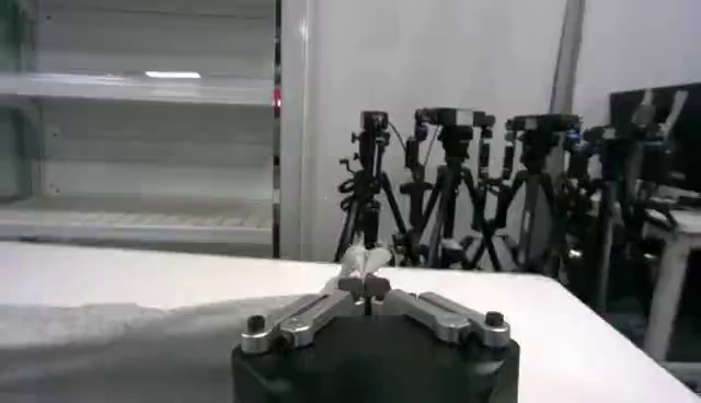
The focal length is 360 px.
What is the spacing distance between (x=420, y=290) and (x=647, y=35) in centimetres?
170.8

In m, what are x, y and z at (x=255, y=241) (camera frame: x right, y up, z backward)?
(-0.264, -0.087, -0.965)

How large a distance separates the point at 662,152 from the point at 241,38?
1435 millimetres

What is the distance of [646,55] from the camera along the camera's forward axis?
1.498 metres

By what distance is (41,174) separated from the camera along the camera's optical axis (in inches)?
50.23

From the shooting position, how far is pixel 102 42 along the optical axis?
1.242m

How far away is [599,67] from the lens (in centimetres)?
151.0

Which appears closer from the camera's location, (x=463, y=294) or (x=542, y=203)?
(x=463, y=294)

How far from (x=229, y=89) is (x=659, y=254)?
4.354 feet

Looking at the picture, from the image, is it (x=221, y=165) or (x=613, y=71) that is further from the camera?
(x=613, y=71)

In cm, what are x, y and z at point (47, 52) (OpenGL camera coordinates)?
(-105.8, 53.8, -123.7)

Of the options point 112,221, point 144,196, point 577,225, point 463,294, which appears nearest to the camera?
point 463,294

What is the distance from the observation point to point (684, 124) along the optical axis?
1.181m

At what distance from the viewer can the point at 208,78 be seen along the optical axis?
1280 millimetres

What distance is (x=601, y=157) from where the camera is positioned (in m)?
1.151

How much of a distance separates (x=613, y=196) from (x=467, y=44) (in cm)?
81.2

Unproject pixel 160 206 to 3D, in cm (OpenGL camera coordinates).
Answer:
(-63.8, 0.7, -118.3)

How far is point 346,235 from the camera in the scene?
1085mm

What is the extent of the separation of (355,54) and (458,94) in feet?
1.504

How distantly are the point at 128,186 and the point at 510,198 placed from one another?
1.358 metres

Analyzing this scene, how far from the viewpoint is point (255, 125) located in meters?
1.280

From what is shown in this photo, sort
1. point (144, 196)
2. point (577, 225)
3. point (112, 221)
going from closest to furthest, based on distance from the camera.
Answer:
point (112, 221), point (577, 225), point (144, 196)

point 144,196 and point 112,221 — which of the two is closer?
point 112,221
